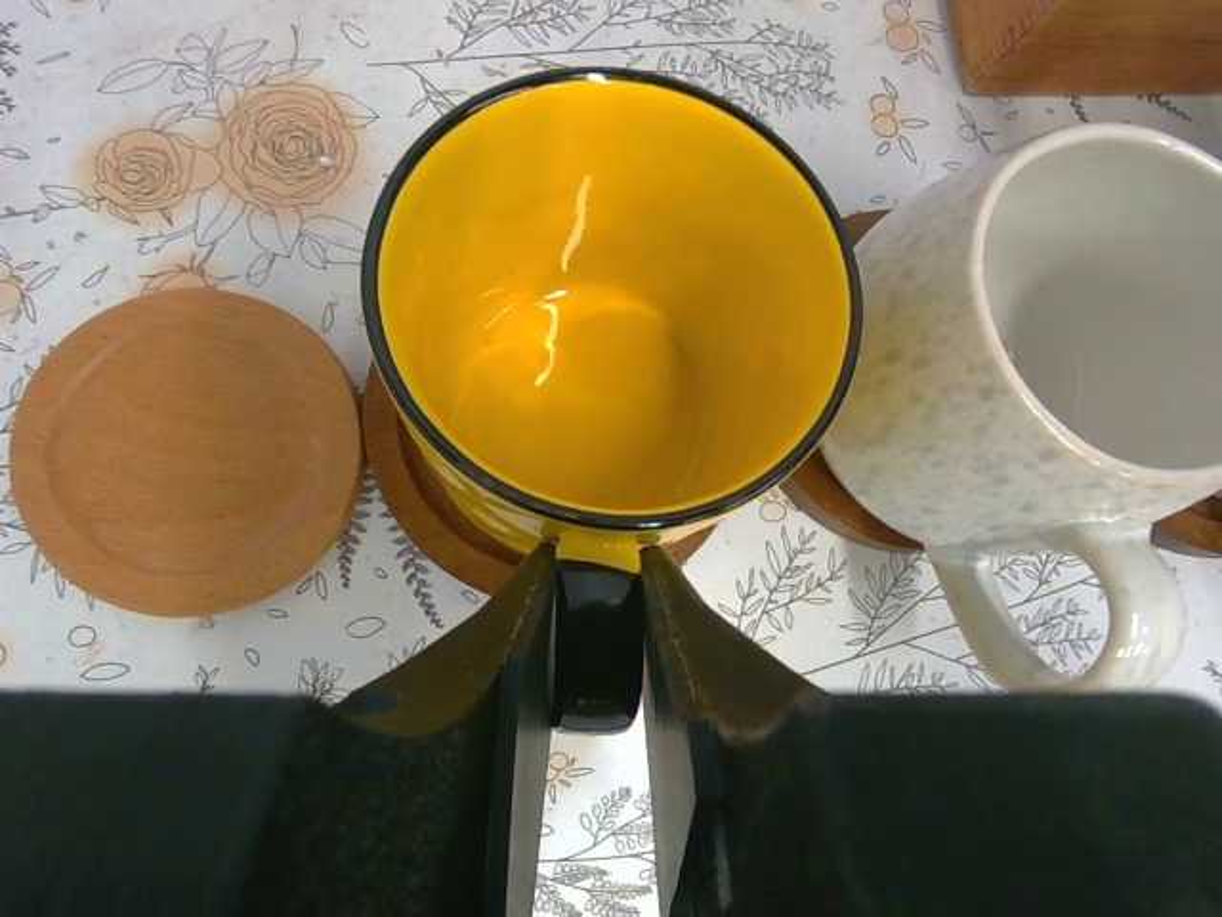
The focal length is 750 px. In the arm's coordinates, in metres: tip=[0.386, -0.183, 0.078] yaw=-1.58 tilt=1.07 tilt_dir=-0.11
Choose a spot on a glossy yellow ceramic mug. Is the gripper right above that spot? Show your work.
Glossy yellow ceramic mug: at (613, 297)
Spot straight below the gripper: (596, 561)
Error right in the picture ≈ 0.008 m
Error up in the picture ≈ 0.068 m
Picture right, in the arm's axes = (cos(yaw), sin(yaw)) = (cos(-1.58), sin(-1.58)) = (-0.009, -1.000)
Picture up, in the arm's axes = (-sin(yaw), cos(yaw)) = (1.000, -0.009)
Move = error right * picture right + error up * picture up = 0.008 * (-0.009, -1.000) + 0.068 * (1.000, -0.009) = (0.068, -0.009) m
New position = tip + move = (0.386, -0.183) + (0.068, -0.009) = (0.454, -0.192) m
Distance to move = sqrt(0.068^2 + (-0.009)^2) = 0.069 m
Lined up (within 0.02 m)? 0.069 >= 0.02, so no
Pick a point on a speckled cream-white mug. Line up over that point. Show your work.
Speckled cream-white mug: at (1033, 409)
Spot straight below the gripper: (596, 561)
Error right in the picture ≈ 0.078 m
Error up in the picture ≈ 0.027 m
Picture right, in the arm's axes = (cos(yaw), sin(yaw)) = (cos(-1.58), sin(-1.58)) = (-0.009, -1.000)
Picture up, in the arm's axes = (-sin(yaw), cos(yaw)) = (1.000, -0.009)
Move = error right * picture right + error up * picture up = 0.078 * (-0.009, -1.000) + 0.027 * (1.000, -0.009) = (0.026, -0.078) m
New position = tip + move = (0.386, -0.183) + (0.026, -0.078) = (0.412, -0.261) m
Distance to move = sqrt(0.026^2 + (-0.078)^2) = 0.082 m
Lined up to begin with (within 0.02 m)? 0.082 >= 0.02, so no
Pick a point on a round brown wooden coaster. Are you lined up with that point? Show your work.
Round brown wooden coaster: at (184, 459)
Spot straight below the gripper: (596, 561)
Error right in the picture ≈ -0.101 m
Error up in the picture ≈ 0.029 m
Picture right, in the arm's axes = (cos(yaw), sin(yaw)) = (cos(-1.58), sin(-1.58)) = (-0.009, -1.000)
Picture up, in the arm's axes = (-sin(yaw), cos(yaw)) = (1.000, -0.009)
Move = error right * picture right + error up * picture up = -0.101 * (-0.009, -1.000) + 0.029 * (1.000, -0.009) = (0.030, 0.101) m
New position = tip + move = (0.386, -0.183) + (0.030, 0.101) = (0.416, -0.082) m
Distance to move = sqrt(0.030^2 + 0.101^2) = 0.105 m
Lined up (within 0.02 m)? 0.105 >= 0.02, so no
